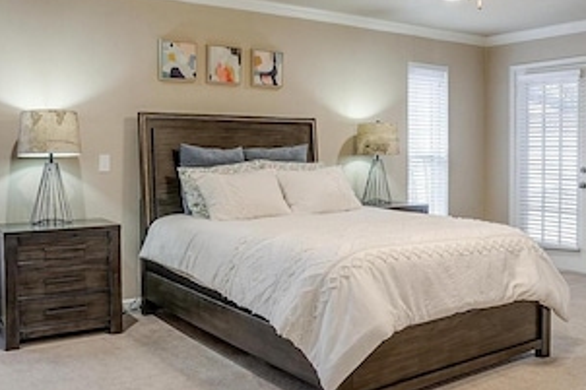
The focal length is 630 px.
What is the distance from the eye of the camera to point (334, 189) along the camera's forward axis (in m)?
4.72

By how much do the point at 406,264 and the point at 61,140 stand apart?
90.9 inches

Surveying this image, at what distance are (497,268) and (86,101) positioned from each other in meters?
2.97

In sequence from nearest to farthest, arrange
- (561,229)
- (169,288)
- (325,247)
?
1. (325,247)
2. (169,288)
3. (561,229)

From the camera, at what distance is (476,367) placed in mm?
3390

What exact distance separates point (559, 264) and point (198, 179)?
396cm

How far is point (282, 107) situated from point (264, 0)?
2.97 ft

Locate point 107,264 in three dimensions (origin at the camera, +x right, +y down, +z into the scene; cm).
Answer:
(-122, 45, 409)

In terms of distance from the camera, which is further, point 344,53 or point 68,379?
point 344,53

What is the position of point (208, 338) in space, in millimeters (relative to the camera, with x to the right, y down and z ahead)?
(-545, 913, 4044)

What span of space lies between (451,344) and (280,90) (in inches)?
113

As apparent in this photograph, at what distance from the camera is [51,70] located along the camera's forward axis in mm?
4298

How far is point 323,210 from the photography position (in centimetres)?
457

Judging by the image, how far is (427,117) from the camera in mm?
6568

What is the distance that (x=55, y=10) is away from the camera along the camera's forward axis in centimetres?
429

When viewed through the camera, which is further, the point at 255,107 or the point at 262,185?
the point at 255,107

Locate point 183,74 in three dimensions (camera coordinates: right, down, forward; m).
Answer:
(-0.86, -0.95, 4.87)

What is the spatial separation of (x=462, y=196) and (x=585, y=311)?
2.28 meters

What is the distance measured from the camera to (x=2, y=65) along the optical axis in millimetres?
4104

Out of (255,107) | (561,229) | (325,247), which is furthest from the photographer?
(561,229)

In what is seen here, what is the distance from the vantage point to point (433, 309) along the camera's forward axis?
3.08 metres

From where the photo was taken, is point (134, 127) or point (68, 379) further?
point (134, 127)

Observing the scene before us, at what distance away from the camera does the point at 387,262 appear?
116 inches
